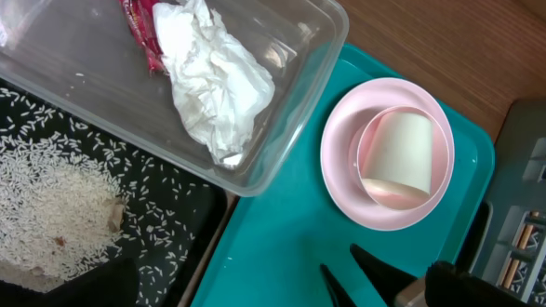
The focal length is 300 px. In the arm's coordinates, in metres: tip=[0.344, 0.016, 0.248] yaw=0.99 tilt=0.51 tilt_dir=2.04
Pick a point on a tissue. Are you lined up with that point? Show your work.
Tissue: pixel (223, 86)
Where the gripper would land: (222, 190)
Gap right in the picture ≈ -0.003 m
Gap up in the picture ≈ 0.108 m
Picture right, in the arm's axes = (cos(yaw), sin(yaw)) = (cos(0.99), sin(0.99)) = (0.549, 0.836)
Picture up, in the arm's axes = (-sin(yaw), cos(yaw)) = (-0.836, 0.549)
Move = gap right × picture right + gap up × picture up = -0.003 × (0.549, 0.836) + 0.108 × (-0.836, 0.549) = (-0.092, 0.057) m
Goal = tip + move = (0.344, 0.016) + (-0.092, 0.057) = (0.252, 0.073) m
Length of the move = √((-0.092)² + 0.057²) = 0.108 m
Lined up (within 0.02 m)? 0.108 ≥ 0.02, so no
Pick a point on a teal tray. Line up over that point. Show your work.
Teal tray: pixel (289, 233)
Where the gripper would land: (222, 190)
Gap right in the picture ≈ 0.080 m
Gap up in the picture ≈ -0.053 m
Picture right, in the arm's axes = (cos(yaw), sin(yaw)) = (cos(0.99), sin(0.99)) = (0.549, 0.836)
Picture up, in the arm's axes = (-sin(yaw), cos(yaw)) = (-0.836, 0.549)
Move = gap right × picture right + gap up × picture up = 0.080 × (0.549, 0.836) + (-0.053) × (-0.836, 0.549) = (0.088, 0.038) m
Goal = tip + move = (0.344, 0.016) + (0.088, 0.038) = (0.432, 0.054) m
Length of the move = √(0.088² + 0.038²) = 0.096 m
Lined up already (within 0.02 m)? 0.096 ≥ 0.02, so no
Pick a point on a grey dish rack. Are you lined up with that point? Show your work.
Grey dish rack: pixel (527, 260)
Where the gripper would land: (222, 190)
Gap right in the picture ≈ 0.343 m
Gap up in the picture ≈ -0.079 m
Picture right, in the arm's axes = (cos(yaw), sin(yaw)) = (cos(0.99), sin(0.99)) = (0.549, 0.836)
Picture up, in the arm's axes = (-sin(yaw), cos(yaw)) = (-0.836, 0.549)
Move = gap right × picture right + gap up × picture up = 0.343 × (0.549, 0.836) + (-0.079) × (-0.836, 0.549) = (0.254, 0.243) m
Goal = tip + move = (0.344, 0.016) + (0.254, 0.243) = (0.598, 0.259) m
Length of the move = √(0.254² + 0.243²) = 0.352 m
Lined up (within 0.02 m)? 0.352 ≥ 0.02, so no
